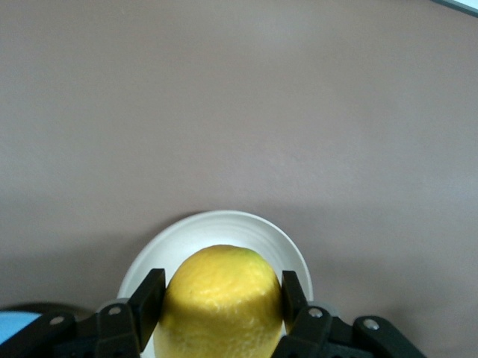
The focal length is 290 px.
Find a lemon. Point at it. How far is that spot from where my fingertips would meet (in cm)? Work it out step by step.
Where the fingertips would meet: at (223, 291), depth ≈ 16.4 cm
Lemon: at (221, 311), depth ≈ 11.7 cm
Ahead = object depth - fingertip depth = 11.7 - 16.4 = -4.7 cm
Right of the fingertips ≈ 0.2 cm
Down from the fingertips ≈ -1.0 cm
Straight-line distance = √(ahead² + right² + down²) = √((-4.7)² + 0.2² + (-1.0)²) = 4.8 cm
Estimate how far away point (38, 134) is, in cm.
26.3
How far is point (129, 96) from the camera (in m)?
0.291
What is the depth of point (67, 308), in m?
0.263
